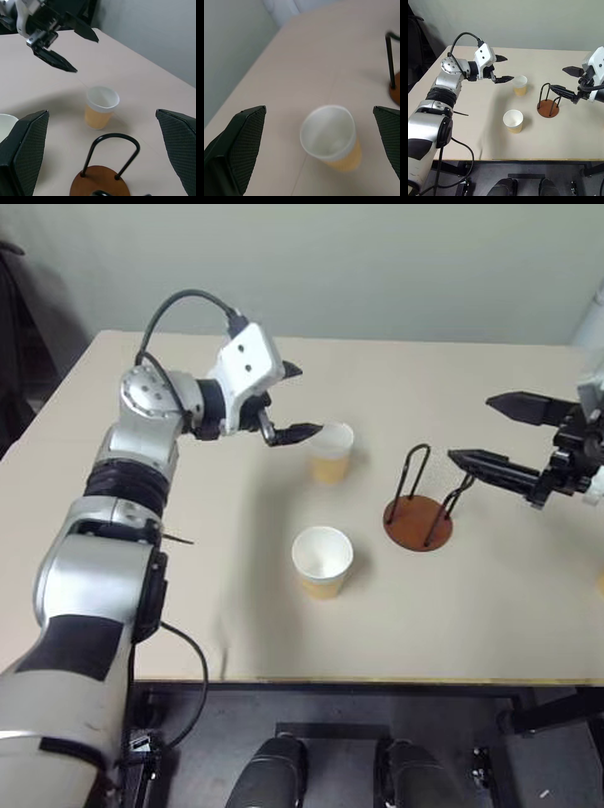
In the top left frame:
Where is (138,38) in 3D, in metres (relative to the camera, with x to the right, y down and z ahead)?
(0.222, -0.327, 0.913)

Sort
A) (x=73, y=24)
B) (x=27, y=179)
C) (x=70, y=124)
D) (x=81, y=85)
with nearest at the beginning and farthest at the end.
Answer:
(x=27, y=179) < (x=73, y=24) < (x=70, y=124) < (x=81, y=85)

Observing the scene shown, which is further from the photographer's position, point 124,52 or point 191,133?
point 124,52

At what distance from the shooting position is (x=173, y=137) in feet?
0.29

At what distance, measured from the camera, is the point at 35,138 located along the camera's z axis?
76 millimetres

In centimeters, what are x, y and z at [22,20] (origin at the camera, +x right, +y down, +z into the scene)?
(-11.7, -12.0, 24.0)

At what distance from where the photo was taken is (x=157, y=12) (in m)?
0.85

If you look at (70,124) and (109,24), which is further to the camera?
(109,24)

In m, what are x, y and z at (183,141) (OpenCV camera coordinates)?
(0.040, 0.020, 0.079)

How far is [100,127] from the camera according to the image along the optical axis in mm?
375

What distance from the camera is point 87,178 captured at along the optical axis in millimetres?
280

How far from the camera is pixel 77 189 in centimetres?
26.4

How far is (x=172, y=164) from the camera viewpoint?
0.291ft

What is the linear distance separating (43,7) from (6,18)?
0.215 ft

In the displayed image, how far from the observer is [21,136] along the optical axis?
2.55 inches

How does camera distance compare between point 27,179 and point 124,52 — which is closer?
point 27,179

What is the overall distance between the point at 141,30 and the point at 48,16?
0.75 metres

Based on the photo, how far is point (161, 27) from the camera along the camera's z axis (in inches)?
33.53

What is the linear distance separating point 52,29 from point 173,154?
261 mm

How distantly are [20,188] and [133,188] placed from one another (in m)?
0.28

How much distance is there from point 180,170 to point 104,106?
0.978 ft

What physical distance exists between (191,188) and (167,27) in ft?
3.01

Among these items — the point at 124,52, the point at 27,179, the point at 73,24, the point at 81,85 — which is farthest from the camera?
the point at 124,52
